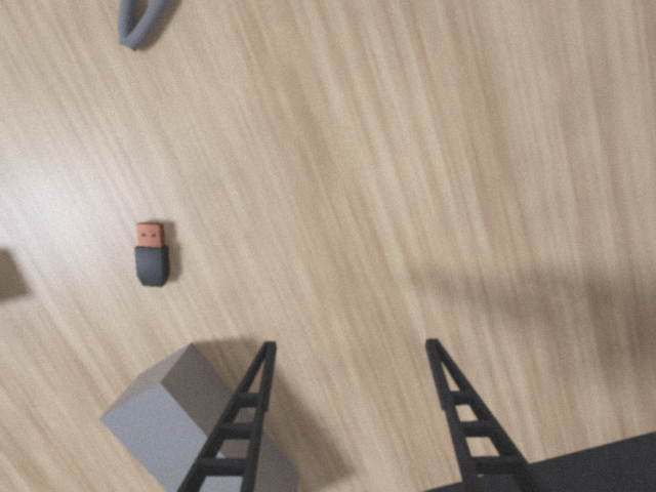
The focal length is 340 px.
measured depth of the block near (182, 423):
16.4 centimetres.
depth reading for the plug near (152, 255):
17.3 centimetres.
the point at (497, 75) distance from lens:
15.5 centimetres.
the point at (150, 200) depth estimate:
17.4 centimetres.
